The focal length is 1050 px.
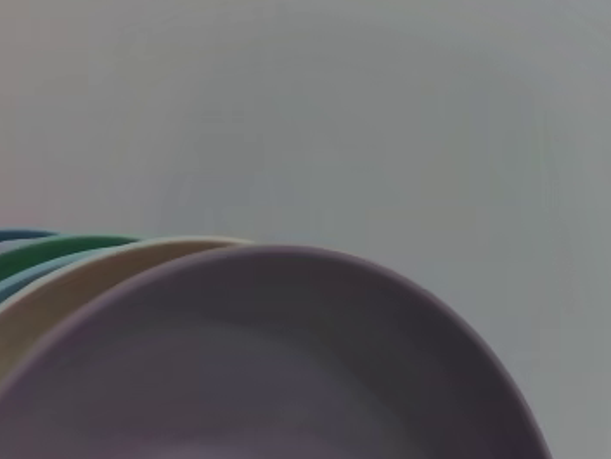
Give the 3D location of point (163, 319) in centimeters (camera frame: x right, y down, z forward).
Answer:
(-3.5, 2.2, 26.0)

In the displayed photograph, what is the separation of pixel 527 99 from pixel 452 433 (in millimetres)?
240

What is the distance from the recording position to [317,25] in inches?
18.20

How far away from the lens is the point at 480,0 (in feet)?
1.618

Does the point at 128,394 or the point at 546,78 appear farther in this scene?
the point at 546,78

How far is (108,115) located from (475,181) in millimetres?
174

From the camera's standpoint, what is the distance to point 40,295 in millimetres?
266

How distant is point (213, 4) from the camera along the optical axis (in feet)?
1.458

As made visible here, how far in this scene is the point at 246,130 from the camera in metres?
0.450

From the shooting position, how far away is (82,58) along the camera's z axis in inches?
16.67

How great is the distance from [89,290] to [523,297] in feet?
0.923

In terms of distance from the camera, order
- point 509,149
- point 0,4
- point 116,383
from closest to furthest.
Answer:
1. point 116,383
2. point 0,4
3. point 509,149

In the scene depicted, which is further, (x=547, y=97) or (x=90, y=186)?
(x=547, y=97)

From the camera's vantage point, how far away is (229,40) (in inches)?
17.60

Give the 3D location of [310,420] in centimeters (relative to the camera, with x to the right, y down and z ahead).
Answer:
(0.1, 5.3, 29.5)

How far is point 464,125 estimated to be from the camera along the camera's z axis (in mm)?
490

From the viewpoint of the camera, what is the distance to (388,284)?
279mm

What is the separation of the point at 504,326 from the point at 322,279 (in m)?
0.242

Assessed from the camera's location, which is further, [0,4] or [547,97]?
[547,97]

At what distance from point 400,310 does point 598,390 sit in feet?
0.857

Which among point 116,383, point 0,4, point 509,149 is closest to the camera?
point 116,383

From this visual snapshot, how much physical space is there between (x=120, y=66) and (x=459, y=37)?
0.161 metres

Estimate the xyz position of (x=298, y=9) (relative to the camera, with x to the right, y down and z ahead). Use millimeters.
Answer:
(-3, -97, 459)
